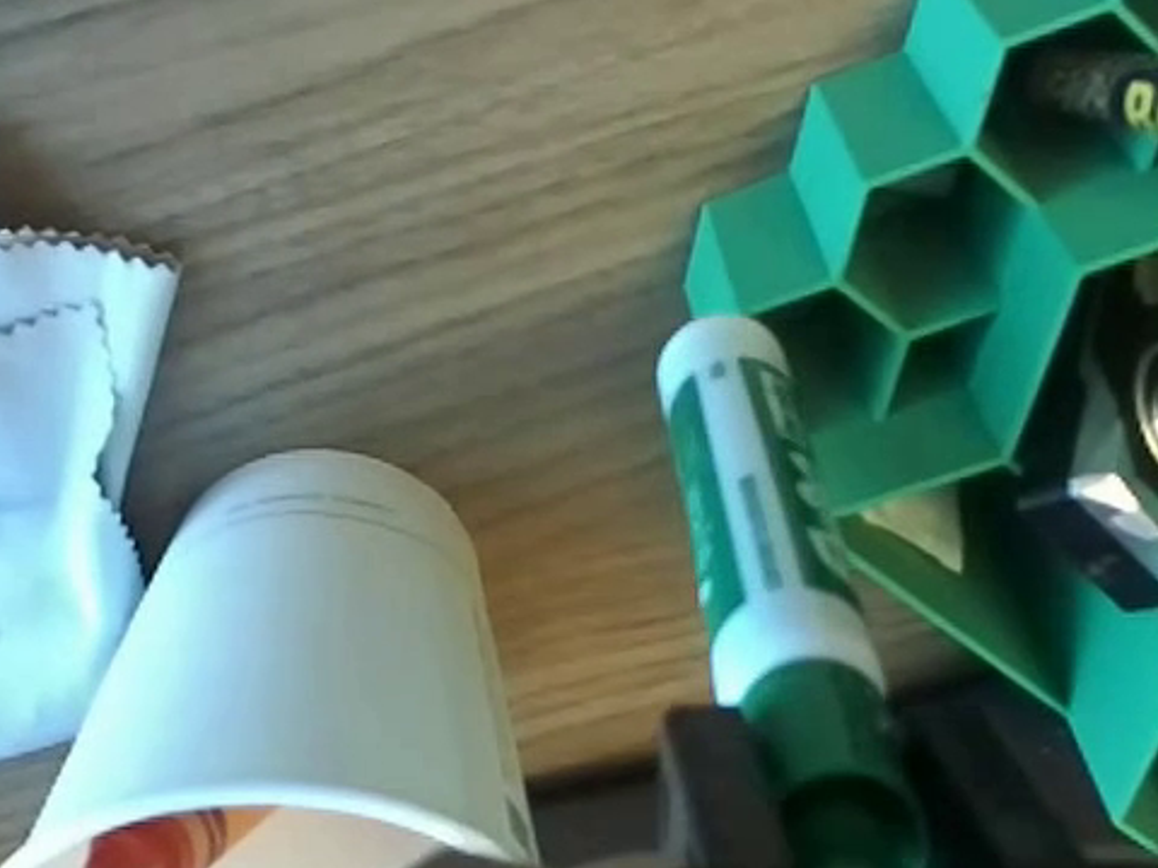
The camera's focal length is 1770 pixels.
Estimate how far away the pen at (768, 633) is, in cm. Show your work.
True span ~ 1.6 cm
Edges: (710, 652), (860, 605)
Span in the image = sqrt((860 - 710)**2 + (652 - 605)**2) = 157 px
Depth = focal length * true span / span in the image = 1770 * 1.6 / 157 = 18.0 cm
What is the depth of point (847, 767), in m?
0.154
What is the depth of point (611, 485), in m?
0.319
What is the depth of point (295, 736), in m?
0.230
